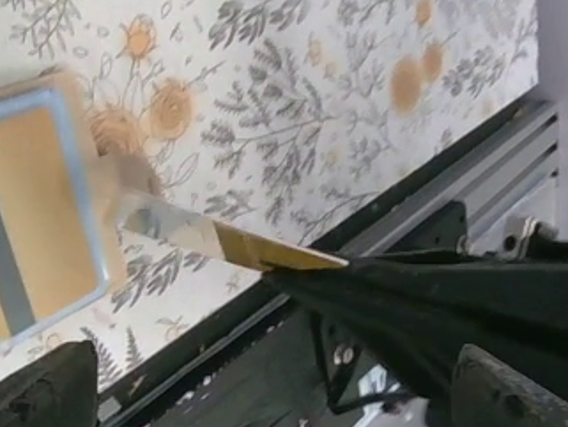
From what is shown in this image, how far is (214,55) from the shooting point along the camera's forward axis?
1.310 feet

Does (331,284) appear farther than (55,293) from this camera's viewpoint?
No

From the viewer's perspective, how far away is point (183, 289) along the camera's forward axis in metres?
0.40

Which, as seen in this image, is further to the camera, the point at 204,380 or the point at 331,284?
the point at 204,380

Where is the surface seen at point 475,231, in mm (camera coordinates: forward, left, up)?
(657, -164, -16)

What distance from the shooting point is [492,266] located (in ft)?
0.67

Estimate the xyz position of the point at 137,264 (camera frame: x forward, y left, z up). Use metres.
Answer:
(0.375, 0.072, -0.026)

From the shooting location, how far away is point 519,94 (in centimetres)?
69.7

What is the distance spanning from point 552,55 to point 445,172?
218mm

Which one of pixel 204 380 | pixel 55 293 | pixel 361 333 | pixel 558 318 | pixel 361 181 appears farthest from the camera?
pixel 361 181

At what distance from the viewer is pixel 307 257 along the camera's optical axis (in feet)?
0.69

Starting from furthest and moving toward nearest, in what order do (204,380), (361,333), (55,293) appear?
(204,380), (55,293), (361,333)

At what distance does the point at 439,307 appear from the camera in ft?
0.67

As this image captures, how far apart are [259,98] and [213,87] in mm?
37

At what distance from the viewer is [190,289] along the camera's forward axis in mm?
406

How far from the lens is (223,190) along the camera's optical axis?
1.364ft

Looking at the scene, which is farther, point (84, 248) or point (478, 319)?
point (84, 248)

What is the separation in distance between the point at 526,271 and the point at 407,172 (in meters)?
0.37

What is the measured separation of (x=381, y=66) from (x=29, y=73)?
0.875ft

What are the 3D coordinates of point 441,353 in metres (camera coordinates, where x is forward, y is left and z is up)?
(0.203, -0.042, -0.038)

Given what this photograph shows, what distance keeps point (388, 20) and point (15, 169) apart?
0.980ft

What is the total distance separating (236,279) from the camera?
0.43 m

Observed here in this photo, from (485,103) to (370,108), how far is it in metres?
0.17
